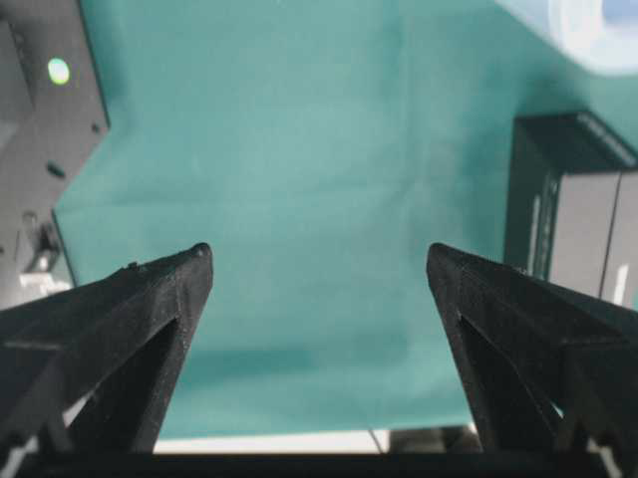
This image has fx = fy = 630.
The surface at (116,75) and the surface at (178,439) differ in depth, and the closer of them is the surface at (116,75).
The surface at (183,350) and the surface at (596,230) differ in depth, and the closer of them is the surface at (183,350).
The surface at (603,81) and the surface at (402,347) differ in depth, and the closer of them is the surface at (603,81).
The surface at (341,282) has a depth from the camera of 464 millimeters.
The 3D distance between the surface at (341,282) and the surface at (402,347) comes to 79 millimeters.
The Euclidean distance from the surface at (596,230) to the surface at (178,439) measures 384 millimeters.
